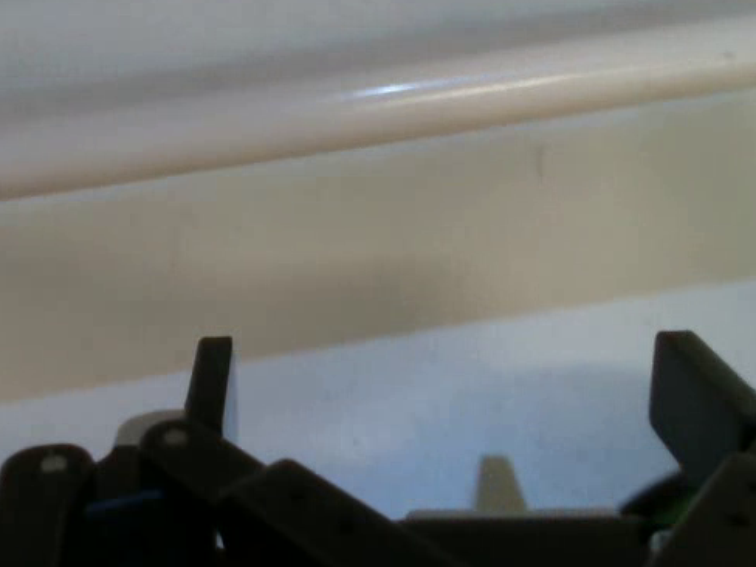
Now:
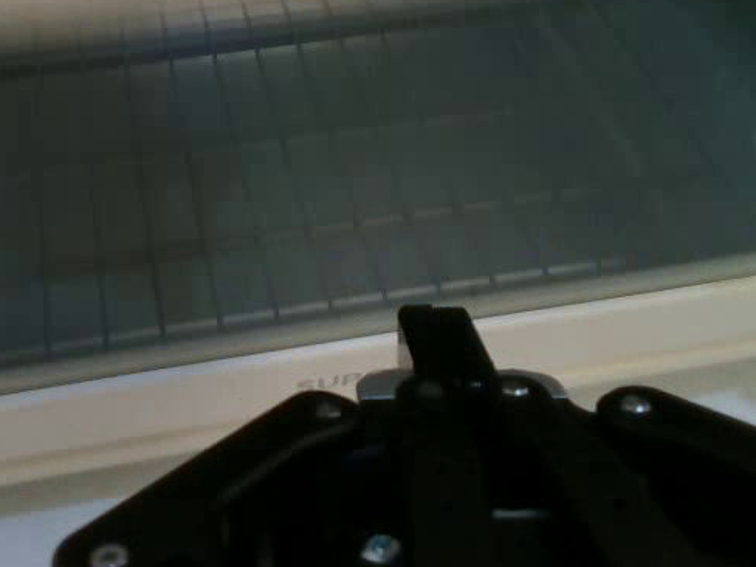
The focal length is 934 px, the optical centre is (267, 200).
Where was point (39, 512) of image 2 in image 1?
out of view
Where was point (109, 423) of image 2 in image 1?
out of view
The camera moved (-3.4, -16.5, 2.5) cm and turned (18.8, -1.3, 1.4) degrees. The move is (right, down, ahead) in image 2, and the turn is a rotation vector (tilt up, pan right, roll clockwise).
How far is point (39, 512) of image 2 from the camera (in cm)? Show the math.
Same point in image 1: out of view, so can't triangulate
Depth by eye: about 38.6 cm
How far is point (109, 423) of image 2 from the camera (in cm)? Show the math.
Same point in image 1: out of view, so can't triangulate
Depth by eye: about 35.6 cm
